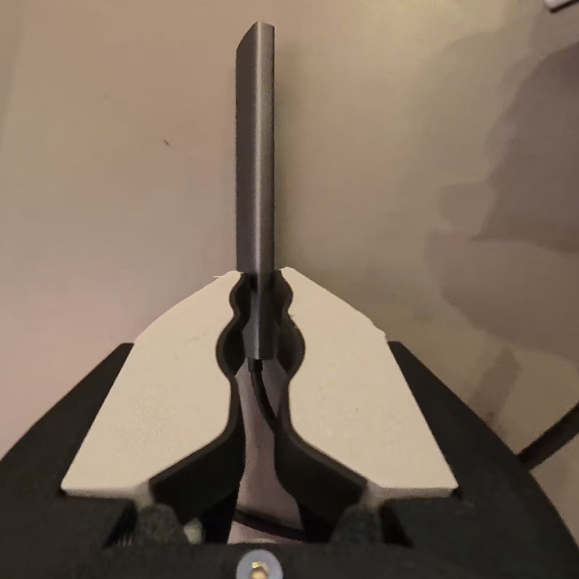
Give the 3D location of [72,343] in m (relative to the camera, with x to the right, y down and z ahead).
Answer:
(-0.097, 0.024, 0.162)

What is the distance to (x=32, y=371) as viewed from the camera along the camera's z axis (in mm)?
163

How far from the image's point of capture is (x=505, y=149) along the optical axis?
0.158 meters

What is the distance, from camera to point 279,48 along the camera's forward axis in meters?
0.162

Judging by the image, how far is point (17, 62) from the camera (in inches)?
6.50

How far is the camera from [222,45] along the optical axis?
163 mm

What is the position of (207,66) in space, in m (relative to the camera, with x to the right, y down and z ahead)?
(-0.036, -0.091, 0.163)

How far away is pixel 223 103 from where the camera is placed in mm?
162

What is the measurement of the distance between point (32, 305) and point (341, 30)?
0.569 ft

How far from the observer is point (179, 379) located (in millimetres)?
81

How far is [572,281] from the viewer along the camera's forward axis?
157mm

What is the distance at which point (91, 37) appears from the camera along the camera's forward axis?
16.4cm

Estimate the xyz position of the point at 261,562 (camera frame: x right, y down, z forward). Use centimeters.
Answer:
(-0.4, 3.6, 4.9)
